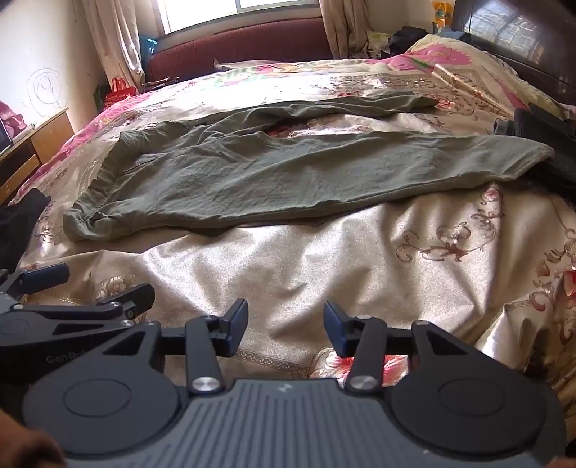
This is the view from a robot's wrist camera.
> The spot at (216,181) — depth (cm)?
Approximately 34.0cm.
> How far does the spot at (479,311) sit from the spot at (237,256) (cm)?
Approximately 20.6cm.
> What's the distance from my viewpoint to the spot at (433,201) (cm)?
Approximately 26.5cm.
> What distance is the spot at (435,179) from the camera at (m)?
Approximately 0.275m.
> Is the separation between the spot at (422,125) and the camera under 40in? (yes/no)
Yes.
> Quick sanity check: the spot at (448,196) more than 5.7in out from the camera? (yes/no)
Yes.
